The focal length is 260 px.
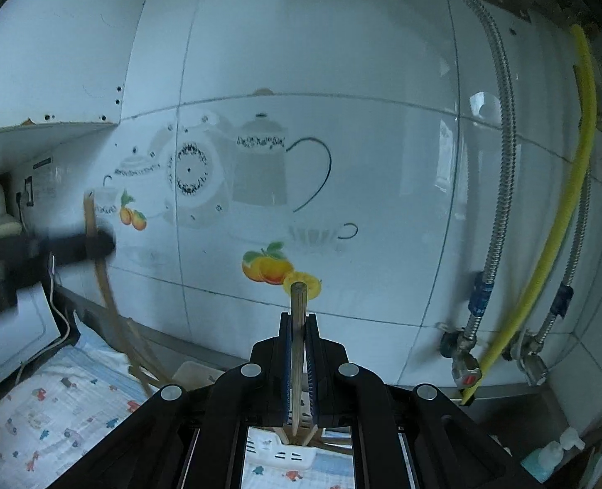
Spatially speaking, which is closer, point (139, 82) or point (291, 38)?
point (291, 38)

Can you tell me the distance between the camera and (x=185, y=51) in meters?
0.241

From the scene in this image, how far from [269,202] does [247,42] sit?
0.664 feet

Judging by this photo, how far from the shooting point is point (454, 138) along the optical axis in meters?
0.217

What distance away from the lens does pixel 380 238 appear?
10.45 inches

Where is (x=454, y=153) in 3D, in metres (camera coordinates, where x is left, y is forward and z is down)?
(-0.161, 0.222, -0.097)

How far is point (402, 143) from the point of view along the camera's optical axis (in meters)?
0.232

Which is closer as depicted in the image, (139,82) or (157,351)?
(139,82)

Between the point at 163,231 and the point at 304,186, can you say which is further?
the point at 163,231

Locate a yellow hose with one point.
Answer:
(561, 224)

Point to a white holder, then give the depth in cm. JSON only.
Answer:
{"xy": [283, 452], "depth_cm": 23.9}

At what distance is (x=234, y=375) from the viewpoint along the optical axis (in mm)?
70

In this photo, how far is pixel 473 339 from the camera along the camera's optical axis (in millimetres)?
233

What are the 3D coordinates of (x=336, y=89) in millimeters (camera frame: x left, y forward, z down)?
(-37, 230, -162)

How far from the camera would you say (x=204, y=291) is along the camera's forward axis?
1.097 feet

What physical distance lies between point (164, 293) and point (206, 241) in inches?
5.08

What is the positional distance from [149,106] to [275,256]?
0.277 m

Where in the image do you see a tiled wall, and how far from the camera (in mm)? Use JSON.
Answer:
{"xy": [337, 57], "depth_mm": 218}

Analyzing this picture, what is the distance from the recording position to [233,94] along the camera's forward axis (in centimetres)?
25.1

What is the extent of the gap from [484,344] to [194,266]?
41.9 cm

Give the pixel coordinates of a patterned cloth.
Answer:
(59, 411)
